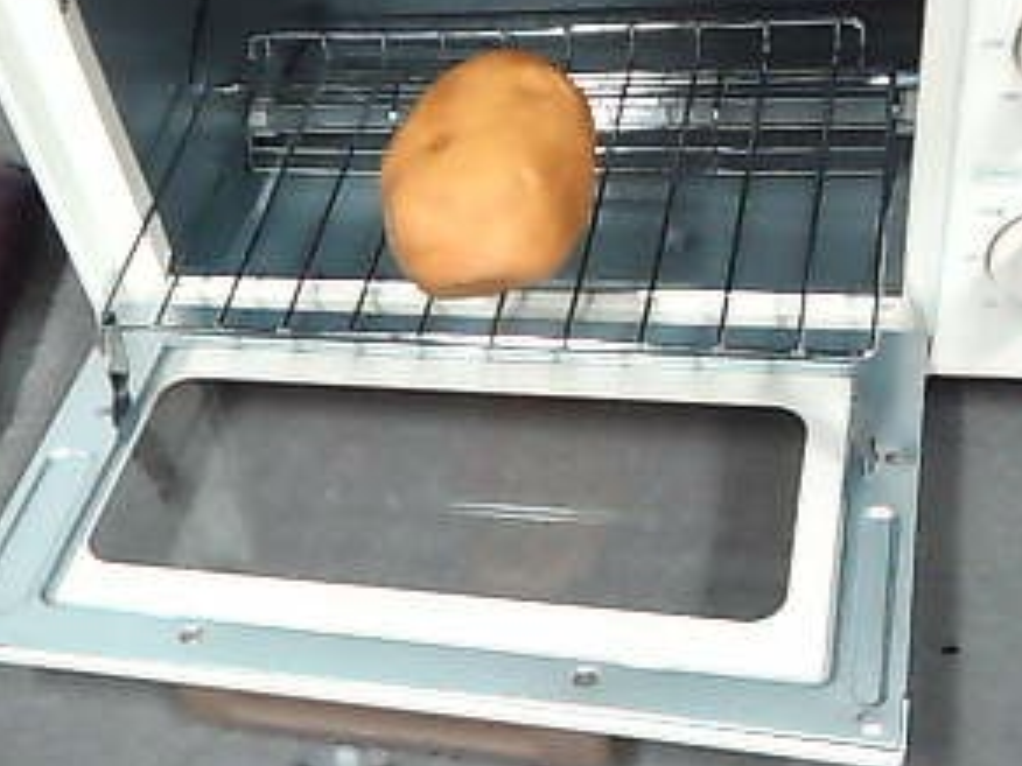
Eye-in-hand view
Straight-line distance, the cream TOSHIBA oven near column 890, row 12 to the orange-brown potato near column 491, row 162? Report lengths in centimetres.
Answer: ~22.4 cm
